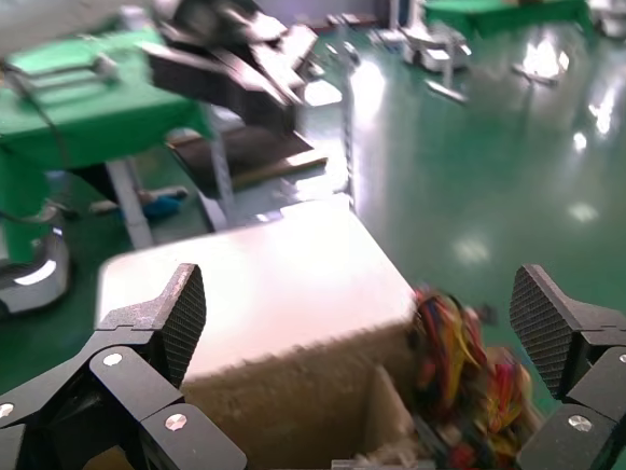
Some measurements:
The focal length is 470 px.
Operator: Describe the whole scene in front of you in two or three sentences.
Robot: My two dark gripper fingers reach in from the lower corners, with a white-topped surface, brown cardboard and a tangle of colourful strands between them. Behind is a room with a shiny green floor and tables draped in green cloth. The picture is somewhat blurry, and bright lights reflect off the floor.
Operator: How far is the spot at pixel <551, 122> from where the picture was taken in m? Just the number.
Robot: 3.34
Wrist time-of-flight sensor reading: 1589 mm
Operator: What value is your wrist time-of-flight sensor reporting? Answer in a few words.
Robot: 1589 mm
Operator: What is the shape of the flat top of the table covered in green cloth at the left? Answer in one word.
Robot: Rectangular
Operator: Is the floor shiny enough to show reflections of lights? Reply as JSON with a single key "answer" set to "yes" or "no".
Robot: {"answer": "yes"}
Operator: checking depth order, the spot at pixel <468, 183> or the spot at pixel <284, 356> nearer the camera?
Robot: spot at pixel <284, 356>
Operator: Depth estimate for the point located at <297, 399>, please. Report lengths in m. Just the number.
Robot: 0.44
